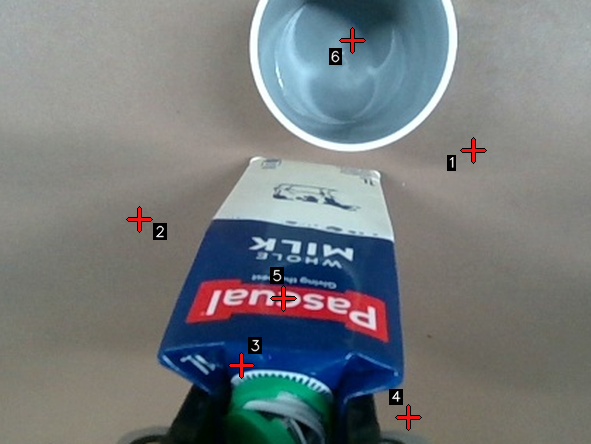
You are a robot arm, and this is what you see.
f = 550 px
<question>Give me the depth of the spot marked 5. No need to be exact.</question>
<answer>roughly 154 millimetres</answer>
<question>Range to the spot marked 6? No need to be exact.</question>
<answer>roughly 302 millimetres</answer>
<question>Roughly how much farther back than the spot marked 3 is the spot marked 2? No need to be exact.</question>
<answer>roughly 194 millimetres</answer>
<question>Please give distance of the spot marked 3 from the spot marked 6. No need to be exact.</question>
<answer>roughly 218 millimetres</answer>
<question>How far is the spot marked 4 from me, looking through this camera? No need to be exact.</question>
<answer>roughly 357 millimetres</answer>
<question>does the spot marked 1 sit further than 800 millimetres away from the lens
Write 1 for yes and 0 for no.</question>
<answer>0</answer>
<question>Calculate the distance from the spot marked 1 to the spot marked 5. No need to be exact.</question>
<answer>roughly 204 millimetres</answer>
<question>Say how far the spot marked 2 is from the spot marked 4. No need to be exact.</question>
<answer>roughly 215 millimetres</answer>
